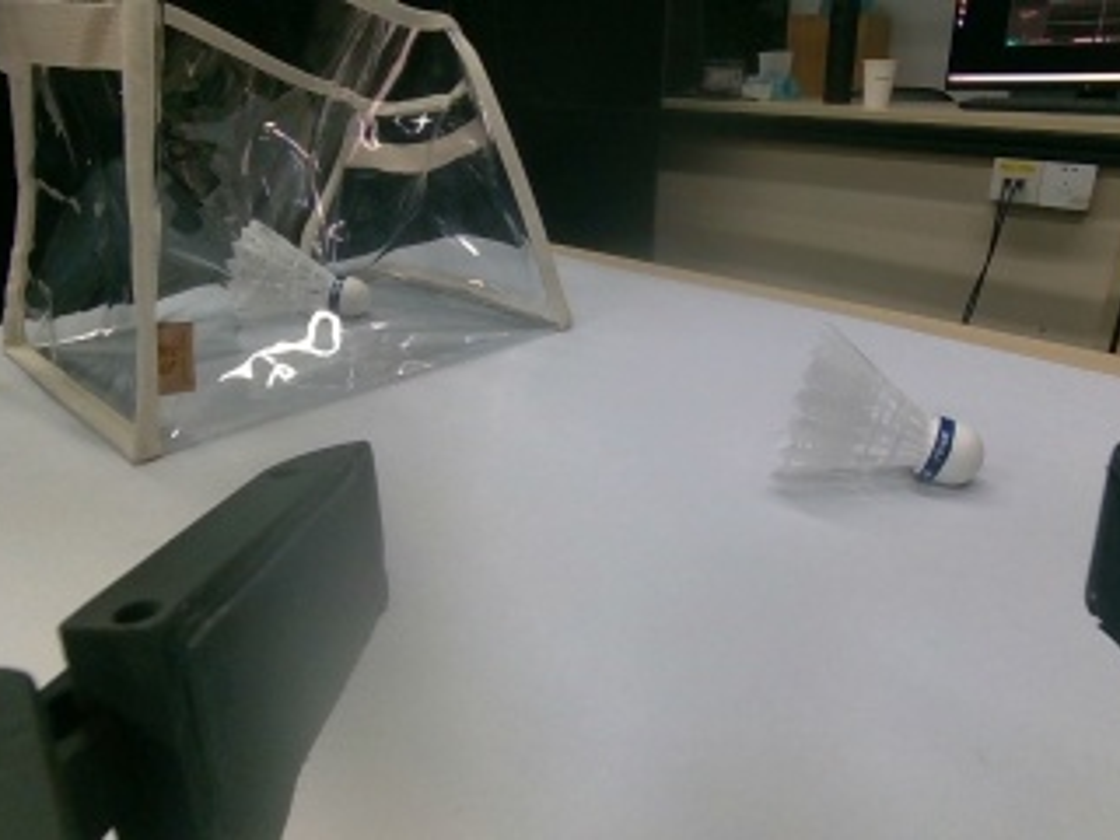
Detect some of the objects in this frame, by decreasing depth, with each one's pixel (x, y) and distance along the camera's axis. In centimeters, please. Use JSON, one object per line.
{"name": "paper cup", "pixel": [880, 75], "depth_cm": 166.2}
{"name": "white power outlet", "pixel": [1027, 176], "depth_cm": 137.0}
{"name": "white power outlet", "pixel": [1062, 183], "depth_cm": 133.8}
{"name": "white shuttlecock", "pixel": [271, 274], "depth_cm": 37.6}

